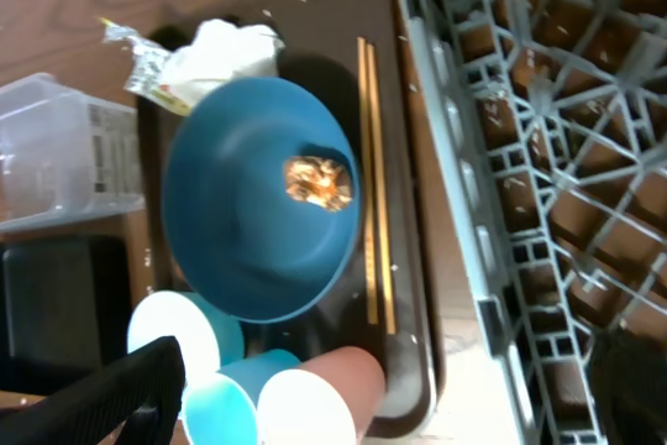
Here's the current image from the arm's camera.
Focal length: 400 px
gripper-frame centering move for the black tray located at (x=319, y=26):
6.1 cm left, then 8.0 cm up
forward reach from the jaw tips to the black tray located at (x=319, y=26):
32.2 cm
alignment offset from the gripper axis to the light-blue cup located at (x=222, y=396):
13.4 cm left, then 19.5 cm down
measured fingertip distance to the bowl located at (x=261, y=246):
31.2 cm
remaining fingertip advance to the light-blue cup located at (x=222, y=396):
16.4 cm
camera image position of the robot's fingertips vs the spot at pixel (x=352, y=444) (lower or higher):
higher
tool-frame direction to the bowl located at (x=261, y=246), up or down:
down
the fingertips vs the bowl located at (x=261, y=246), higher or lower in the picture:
lower
